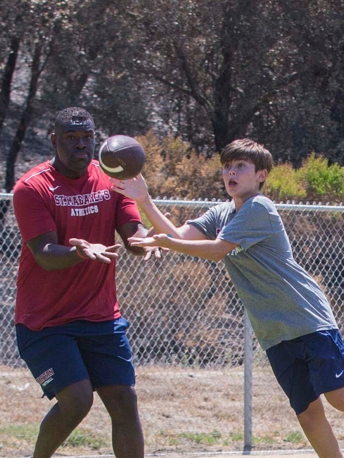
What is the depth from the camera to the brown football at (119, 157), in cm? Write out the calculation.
Edges: (98, 157), (145, 157)
Real size across the view ≈ 24.5 cm
Size in pixels = 145 - 98 = 47 px
Focal length ≈ 1800 px
Depth = focal length · real size / size in pixels = 1800 · 24.5 / 47 = 938.3 cm
